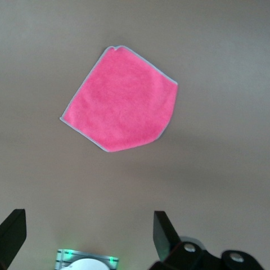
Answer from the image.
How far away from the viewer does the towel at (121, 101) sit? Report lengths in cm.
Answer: 54.5
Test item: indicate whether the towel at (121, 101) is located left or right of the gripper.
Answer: right
